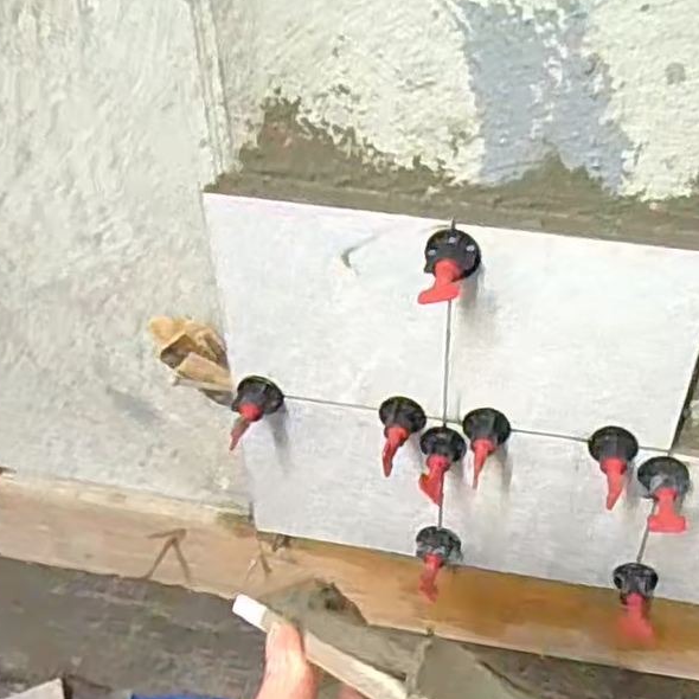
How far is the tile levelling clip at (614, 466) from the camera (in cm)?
49.6
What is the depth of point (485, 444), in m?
0.492
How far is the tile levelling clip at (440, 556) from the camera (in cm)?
58.2
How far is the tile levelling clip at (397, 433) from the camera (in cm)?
51.0
